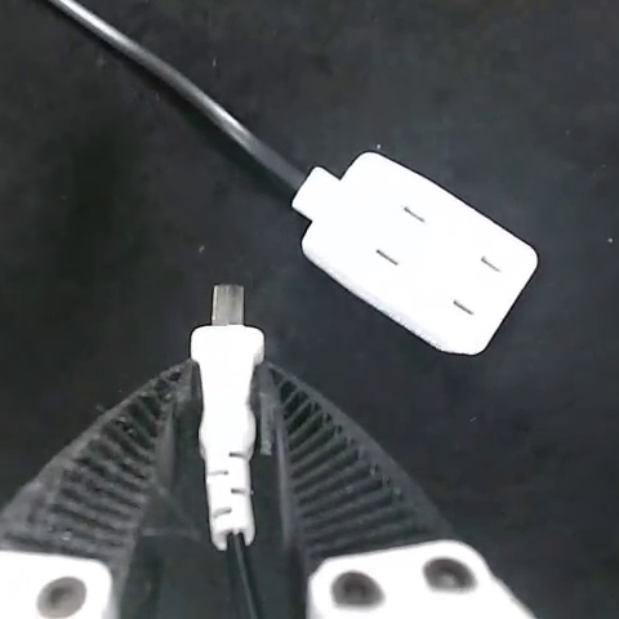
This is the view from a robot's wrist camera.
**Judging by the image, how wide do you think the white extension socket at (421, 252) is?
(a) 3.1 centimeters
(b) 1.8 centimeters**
(a) 3.1 centimeters

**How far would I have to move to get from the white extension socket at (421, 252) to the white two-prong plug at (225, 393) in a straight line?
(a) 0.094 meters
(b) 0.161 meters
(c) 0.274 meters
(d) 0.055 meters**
(d) 0.055 meters

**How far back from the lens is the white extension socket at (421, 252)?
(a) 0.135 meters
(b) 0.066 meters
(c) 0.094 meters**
(a) 0.135 meters

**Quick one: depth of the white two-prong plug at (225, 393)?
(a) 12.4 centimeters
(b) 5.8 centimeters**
(a) 12.4 centimeters

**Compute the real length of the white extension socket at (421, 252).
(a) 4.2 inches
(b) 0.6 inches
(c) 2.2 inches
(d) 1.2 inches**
(c) 2.2 inches

